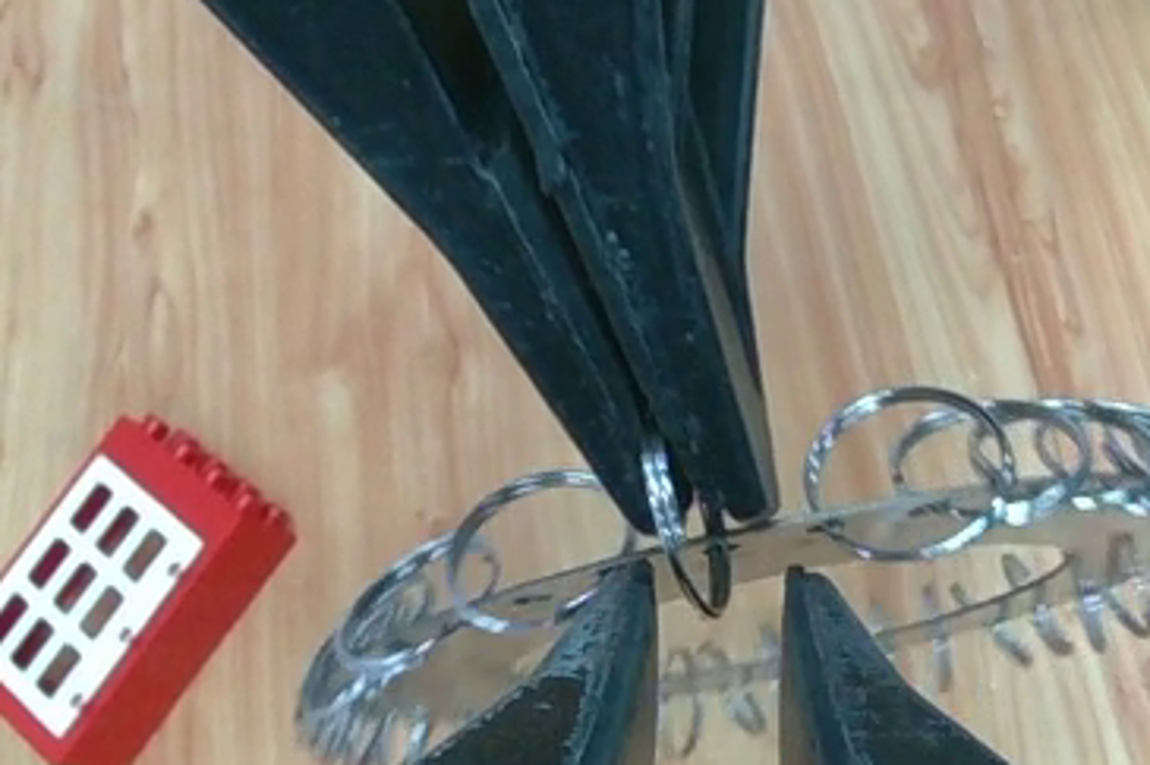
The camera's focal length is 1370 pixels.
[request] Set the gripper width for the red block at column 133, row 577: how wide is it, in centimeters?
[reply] roughly 6.9cm
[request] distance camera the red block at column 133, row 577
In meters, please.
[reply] Roughly 0.420m from the viewpoint.
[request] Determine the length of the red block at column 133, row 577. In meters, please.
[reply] Roughly 0.100m.
